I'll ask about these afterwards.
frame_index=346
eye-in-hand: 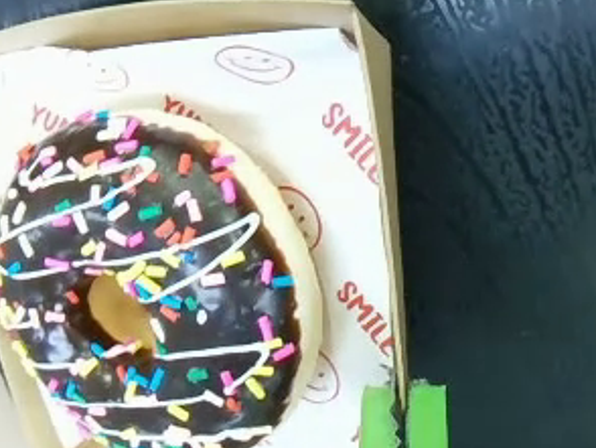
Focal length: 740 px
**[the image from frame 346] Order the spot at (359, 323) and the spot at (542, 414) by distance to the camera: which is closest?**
the spot at (359, 323)

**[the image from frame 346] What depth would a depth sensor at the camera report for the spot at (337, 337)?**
6.6 inches

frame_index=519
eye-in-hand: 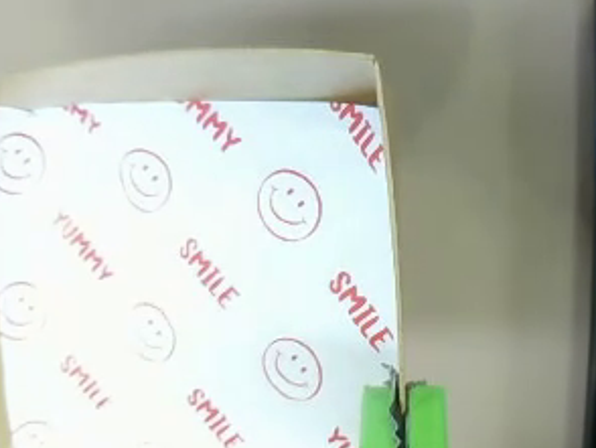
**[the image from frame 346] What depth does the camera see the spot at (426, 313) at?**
8.0 inches

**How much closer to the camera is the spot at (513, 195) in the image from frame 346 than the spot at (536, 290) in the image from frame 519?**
5.8 inches

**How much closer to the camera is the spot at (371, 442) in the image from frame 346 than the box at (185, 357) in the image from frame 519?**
1.7 inches

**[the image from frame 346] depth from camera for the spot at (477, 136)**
7.1 inches

